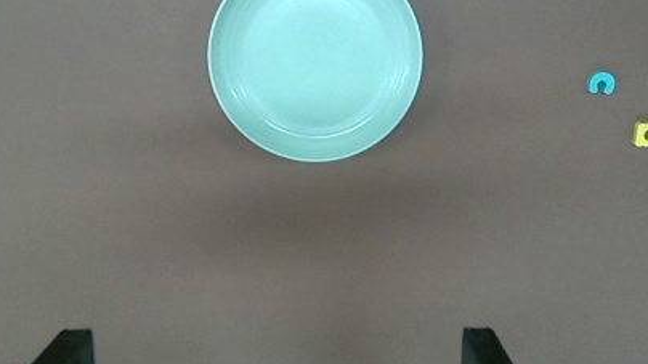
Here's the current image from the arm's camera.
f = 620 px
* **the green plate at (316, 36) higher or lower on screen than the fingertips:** higher
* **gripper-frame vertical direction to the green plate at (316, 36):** up
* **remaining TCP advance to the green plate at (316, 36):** 42.7 cm
